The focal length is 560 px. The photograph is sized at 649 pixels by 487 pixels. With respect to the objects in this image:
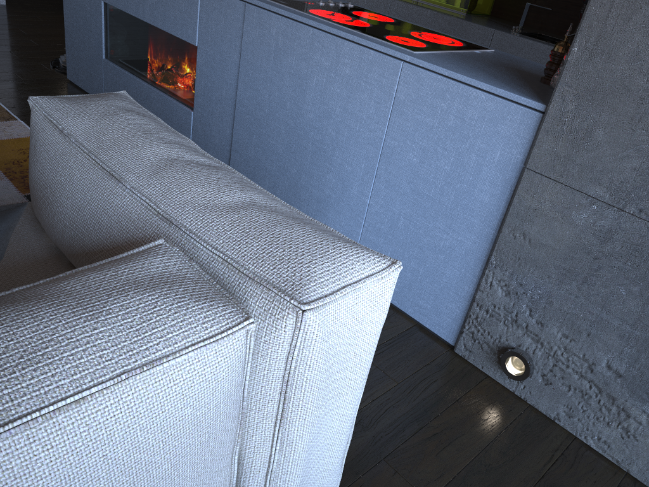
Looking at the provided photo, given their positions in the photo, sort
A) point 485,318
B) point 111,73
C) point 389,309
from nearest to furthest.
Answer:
point 485,318 < point 389,309 < point 111,73

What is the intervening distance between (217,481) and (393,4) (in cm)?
421

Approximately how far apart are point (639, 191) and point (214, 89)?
176 cm

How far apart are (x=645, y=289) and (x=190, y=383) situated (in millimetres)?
1167

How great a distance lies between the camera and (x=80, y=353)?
688 millimetres

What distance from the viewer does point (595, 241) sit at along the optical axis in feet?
4.76

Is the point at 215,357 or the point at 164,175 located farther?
the point at 164,175

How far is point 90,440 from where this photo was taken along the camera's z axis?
67cm

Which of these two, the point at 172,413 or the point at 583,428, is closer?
the point at 172,413

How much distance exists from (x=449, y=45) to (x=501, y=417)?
1.27 metres

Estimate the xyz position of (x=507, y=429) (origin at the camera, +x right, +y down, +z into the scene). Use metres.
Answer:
(0.53, 0.52, 1.62)

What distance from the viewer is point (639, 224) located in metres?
1.37

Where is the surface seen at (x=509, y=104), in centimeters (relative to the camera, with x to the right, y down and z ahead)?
(51, -39, 153)

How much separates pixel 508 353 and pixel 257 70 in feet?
4.64

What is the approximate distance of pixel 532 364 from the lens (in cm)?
165

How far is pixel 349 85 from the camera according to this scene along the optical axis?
6.28ft

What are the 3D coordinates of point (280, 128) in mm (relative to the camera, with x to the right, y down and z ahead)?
(-174, -468, 2215)

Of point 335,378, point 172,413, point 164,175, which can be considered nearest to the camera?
point 172,413

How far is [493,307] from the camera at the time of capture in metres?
1.72

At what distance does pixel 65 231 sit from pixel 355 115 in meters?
1.06

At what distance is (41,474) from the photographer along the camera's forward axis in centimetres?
63

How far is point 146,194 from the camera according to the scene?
1108 mm

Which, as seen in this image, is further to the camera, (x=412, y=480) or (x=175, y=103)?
(x=175, y=103)
